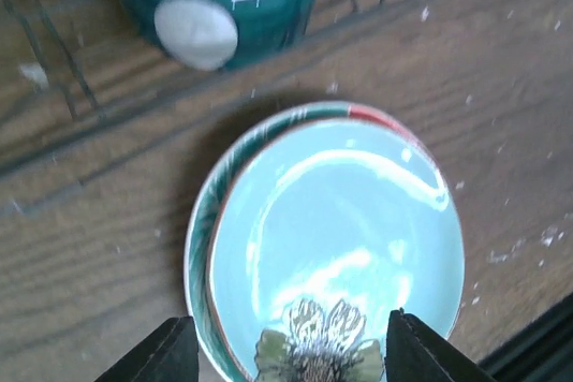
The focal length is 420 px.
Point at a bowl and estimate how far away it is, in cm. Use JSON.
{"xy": [339, 232], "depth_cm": 29.2}
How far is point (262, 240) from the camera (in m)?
0.27
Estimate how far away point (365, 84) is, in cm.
33.3
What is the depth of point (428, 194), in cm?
31.5
